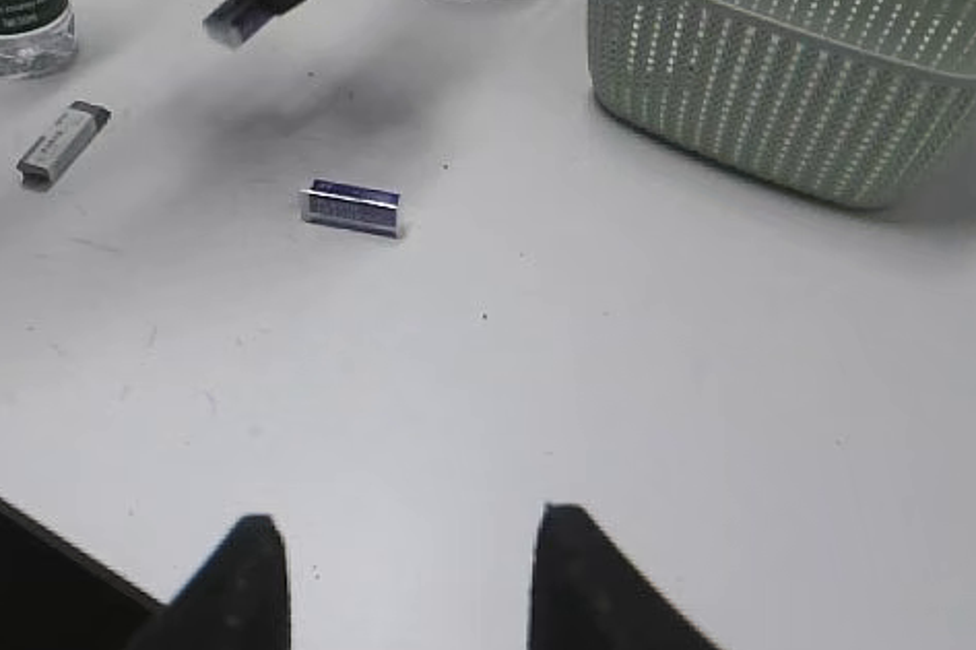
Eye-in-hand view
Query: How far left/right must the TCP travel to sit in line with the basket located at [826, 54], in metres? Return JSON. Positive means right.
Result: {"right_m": 0.182}
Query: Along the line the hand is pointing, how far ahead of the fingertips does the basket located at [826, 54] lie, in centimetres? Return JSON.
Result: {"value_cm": 34.8}
